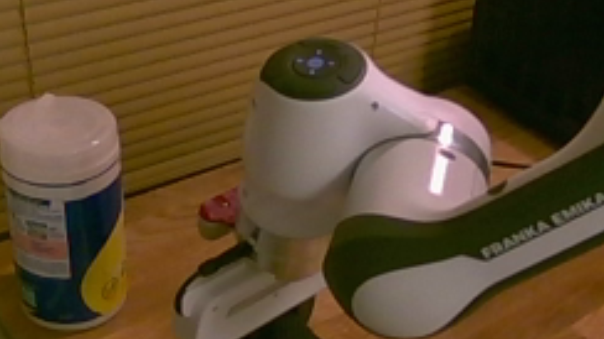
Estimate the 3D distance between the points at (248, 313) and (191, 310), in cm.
5.2
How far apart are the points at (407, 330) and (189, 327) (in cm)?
20.4
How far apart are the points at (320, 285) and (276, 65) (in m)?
0.24
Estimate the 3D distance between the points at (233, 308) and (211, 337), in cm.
2.9
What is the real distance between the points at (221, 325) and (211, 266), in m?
0.06
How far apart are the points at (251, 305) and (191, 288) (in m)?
0.06
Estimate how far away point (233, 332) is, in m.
0.78
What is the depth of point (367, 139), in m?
0.67
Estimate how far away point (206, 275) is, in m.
0.73
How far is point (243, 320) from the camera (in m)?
0.78
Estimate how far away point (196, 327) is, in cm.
74.8
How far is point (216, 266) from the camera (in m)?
0.73
